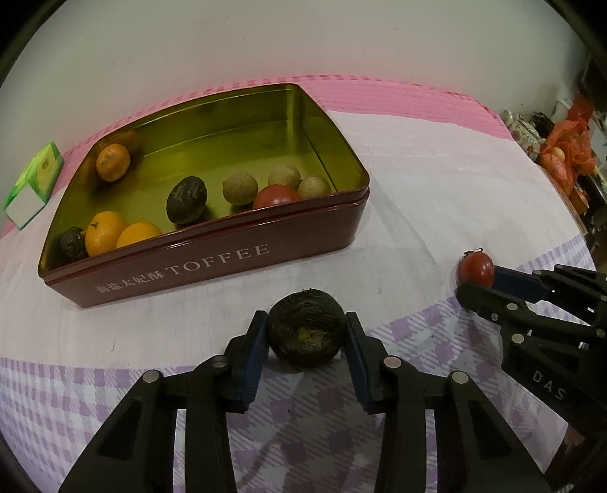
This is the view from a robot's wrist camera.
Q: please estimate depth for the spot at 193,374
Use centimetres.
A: ~6.8 cm.
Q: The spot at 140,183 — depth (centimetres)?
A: ~18.5 cm.
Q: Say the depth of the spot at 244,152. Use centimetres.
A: ~20.4 cm.
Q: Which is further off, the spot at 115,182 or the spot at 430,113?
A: The spot at 430,113.
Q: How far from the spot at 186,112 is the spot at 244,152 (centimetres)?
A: ~8.4 cm.
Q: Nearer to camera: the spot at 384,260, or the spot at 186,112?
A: The spot at 384,260.
